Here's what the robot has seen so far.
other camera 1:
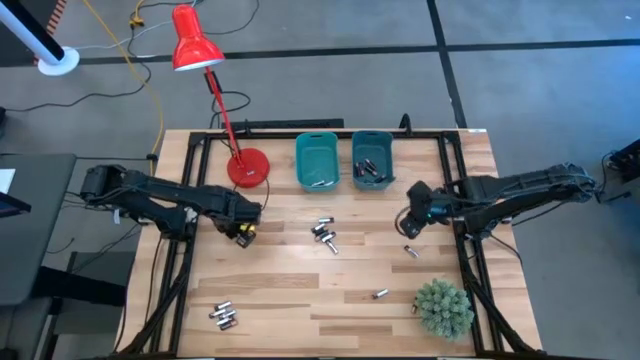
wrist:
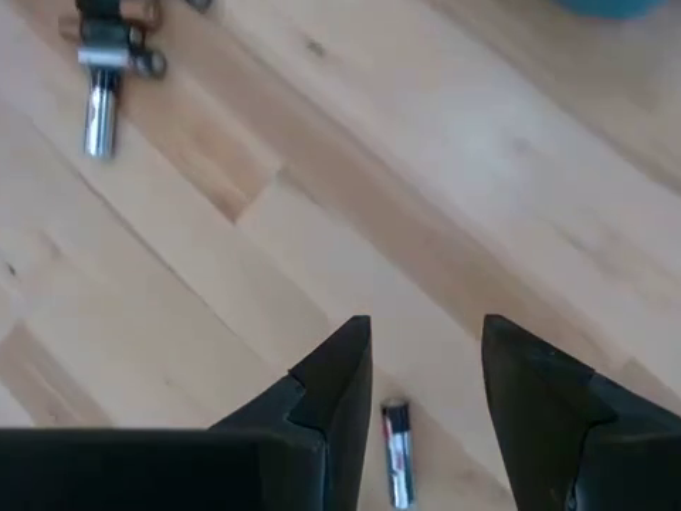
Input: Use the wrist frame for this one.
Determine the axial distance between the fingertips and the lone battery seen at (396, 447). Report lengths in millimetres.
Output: 81 mm.
